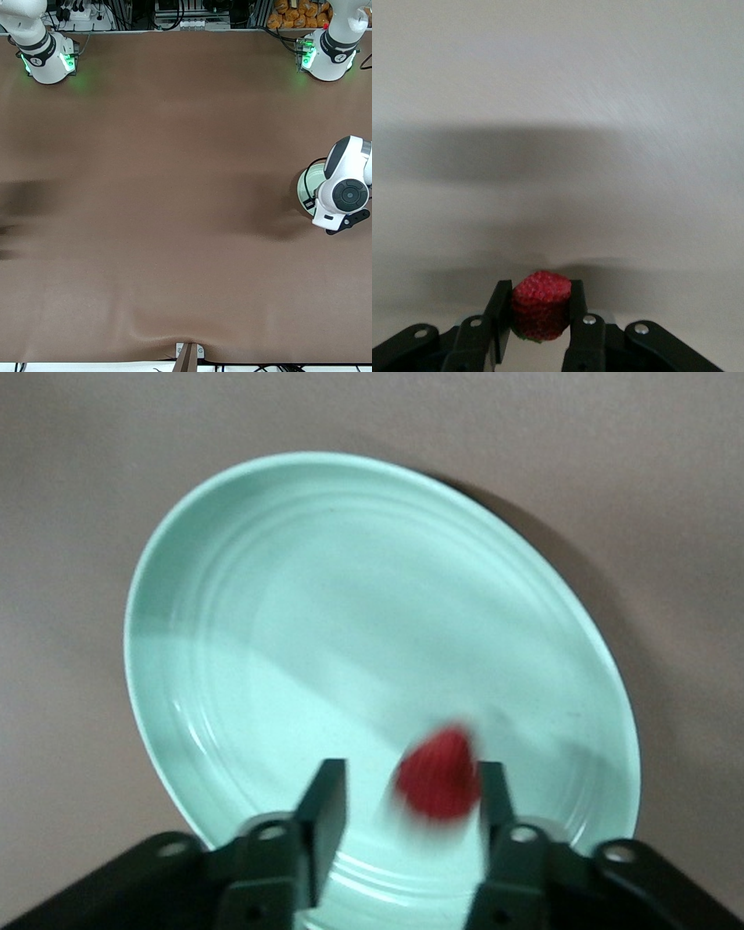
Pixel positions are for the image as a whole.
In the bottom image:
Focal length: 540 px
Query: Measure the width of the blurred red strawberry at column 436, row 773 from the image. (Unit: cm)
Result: About 2.8 cm across.
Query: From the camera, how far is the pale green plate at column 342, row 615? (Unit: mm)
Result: 200 mm.
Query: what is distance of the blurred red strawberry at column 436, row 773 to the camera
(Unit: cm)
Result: It's 18.1 cm away.
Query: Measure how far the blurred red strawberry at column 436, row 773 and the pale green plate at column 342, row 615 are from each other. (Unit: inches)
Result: The distance is about 2.6 in.
